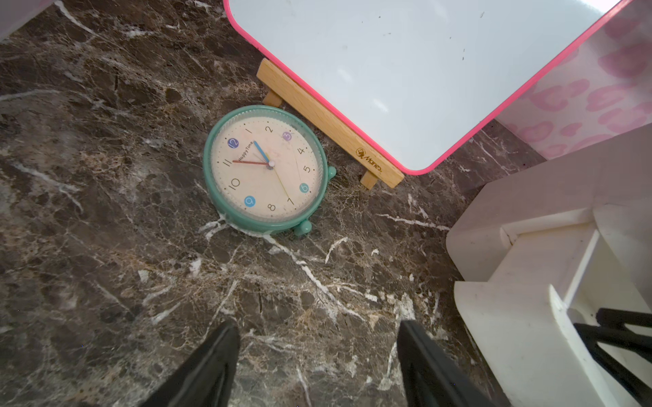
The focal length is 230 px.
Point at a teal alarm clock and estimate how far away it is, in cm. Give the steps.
Pixel: (268, 174)
Edges: (205, 144), (323, 196)
Apparent size = √((323 − 205)² + (196 − 144)²) = 129 px
Real size ≈ 11.9 cm
Distance from the camera = focal length × real size ÷ apparent size = 230 × 11.9 ÷ 129 = 21.2 cm
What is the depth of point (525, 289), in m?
0.180
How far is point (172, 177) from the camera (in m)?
0.223
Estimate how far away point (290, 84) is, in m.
0.232
